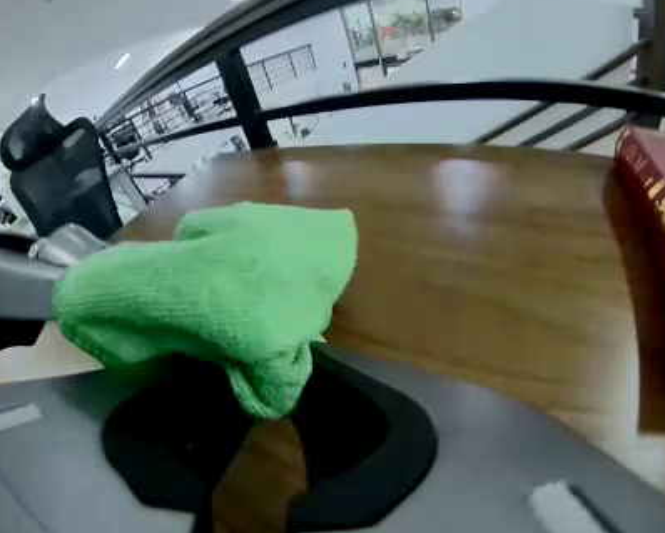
Operator: Tell me how far into the scene the point at x=455, y=259 sits, measured from the camera.
Robot: 19.4 cm
Operator: how much further back is the point at x=463, y=321 compared to the point at x=333, y=358
Robot: 7.7 cm
Operator: Who's farther from the camera here, the point at x=356, y=106 or the point at x=400, y=184?
Robot: the point at x=356, y=106
Operator: Less than 66 cm from the camera: is that where the point at x=309, y=107 is?
Robot: yes
Operator: What's the camera depth reading for the point at x=251, y=156?
Robot: 45.4 cm
